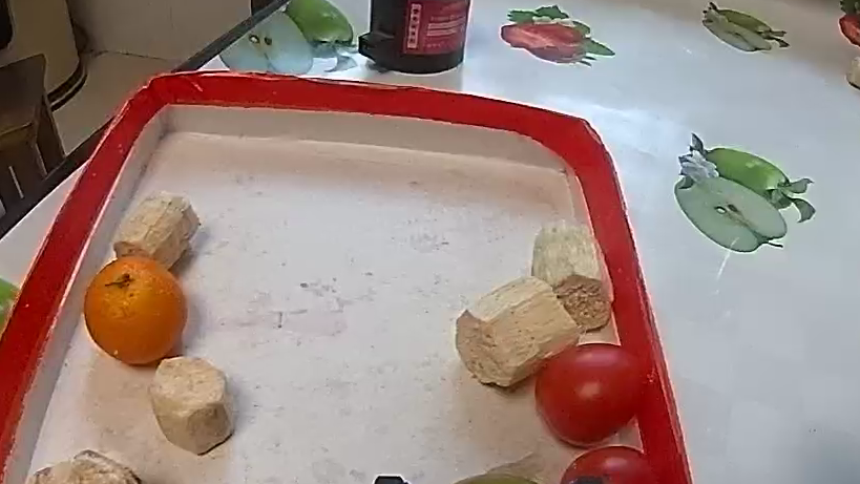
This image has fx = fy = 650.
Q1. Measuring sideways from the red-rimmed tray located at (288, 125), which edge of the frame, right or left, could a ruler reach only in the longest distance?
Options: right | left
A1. right

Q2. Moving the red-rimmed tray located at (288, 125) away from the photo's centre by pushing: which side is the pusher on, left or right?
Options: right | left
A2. right

